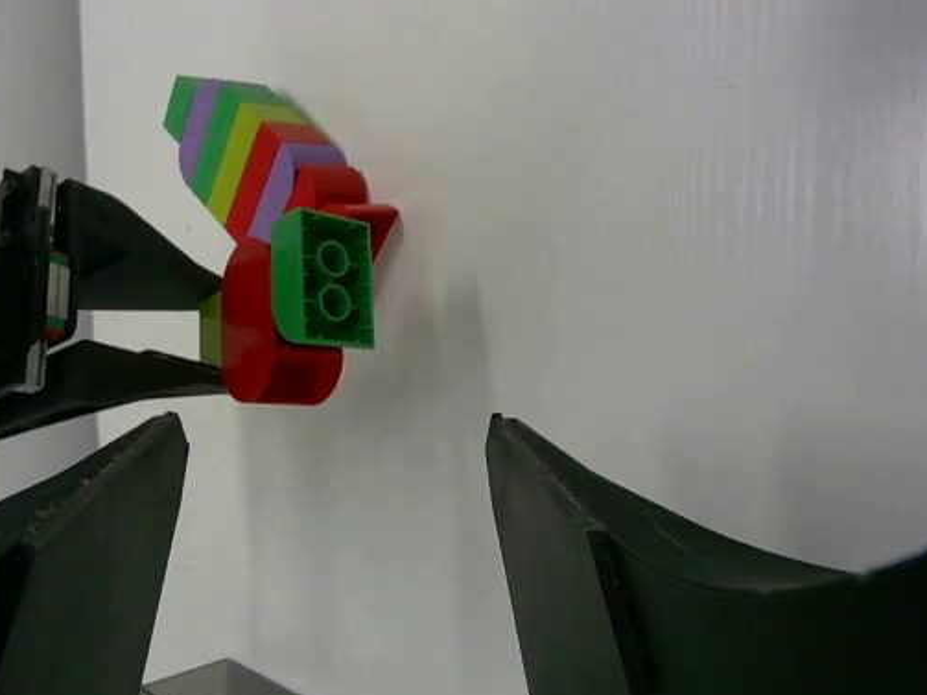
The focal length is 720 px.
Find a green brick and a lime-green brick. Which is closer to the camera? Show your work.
Green brick: pixel (325, 288), depth ≈ 25.0 cm
Lime-green brick: pixel (185, 85), depth ≈ 38.5 cm
Comparison: 25.0 < 38.5
Closer: green brick
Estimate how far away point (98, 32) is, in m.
0.614
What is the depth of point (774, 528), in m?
0.212
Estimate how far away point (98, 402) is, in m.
0.242
